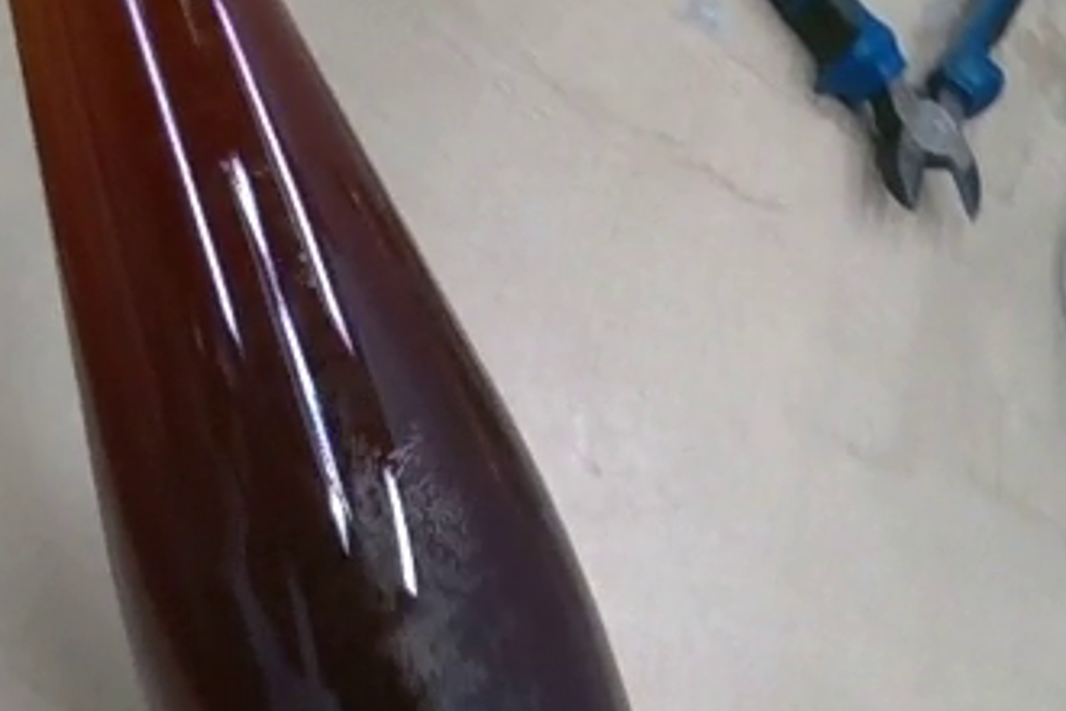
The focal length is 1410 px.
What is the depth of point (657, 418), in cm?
36.0
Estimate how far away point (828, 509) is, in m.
0.371
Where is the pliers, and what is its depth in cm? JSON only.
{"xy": [851, 46], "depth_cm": 40.5}
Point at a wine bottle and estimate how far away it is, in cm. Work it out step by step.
Position in the image: (376, 670)
Endpoints: (104, 506), (486, 376)
Size in pixels = sqrt((486 - 104)^2 + (506 - 376)^2) = 404 px
Real size ≈ 5.6 cm
Distance = focal length * real size / size in pixels = 1410 * 5.6 / 404 = 19.5 cm
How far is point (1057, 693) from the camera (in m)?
0.380
